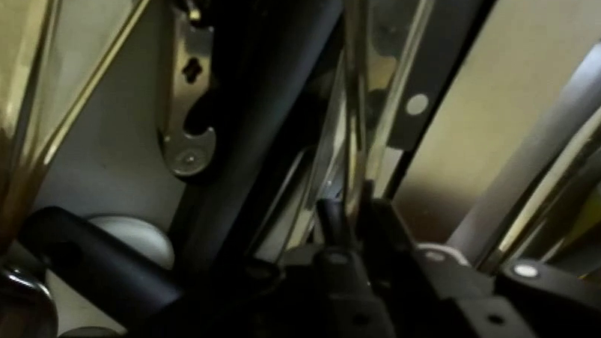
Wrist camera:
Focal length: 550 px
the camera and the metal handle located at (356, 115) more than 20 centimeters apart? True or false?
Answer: False.
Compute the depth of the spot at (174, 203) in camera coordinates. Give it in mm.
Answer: 208 millimeters.
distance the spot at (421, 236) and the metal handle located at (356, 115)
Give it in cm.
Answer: 8.7 centimeters.
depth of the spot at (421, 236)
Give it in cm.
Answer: 22.0 centimeters.
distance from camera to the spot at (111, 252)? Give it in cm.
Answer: 18.2 centimeters.
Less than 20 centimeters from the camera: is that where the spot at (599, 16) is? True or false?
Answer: True.
